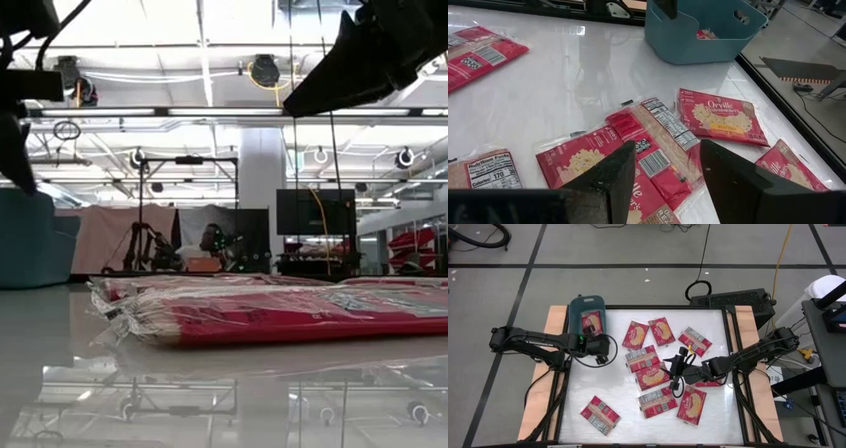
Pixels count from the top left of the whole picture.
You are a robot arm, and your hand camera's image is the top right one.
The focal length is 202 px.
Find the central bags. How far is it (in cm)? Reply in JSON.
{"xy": [665, 168], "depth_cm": 26.6}
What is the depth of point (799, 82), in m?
2.405
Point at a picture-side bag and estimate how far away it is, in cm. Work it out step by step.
Location: (721, 118)
Edges: (677, 109), (759, 125)
Span in pixels = √((759 - 677)² + (125 - 109)²) = 84 px
True span ≈ 15.8 cm
Distance from the camera = focal length × true span / span in pixels = 202 × 15.8 / 84 = 38.0 cm
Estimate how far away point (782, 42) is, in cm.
322.3
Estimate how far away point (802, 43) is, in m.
3.416
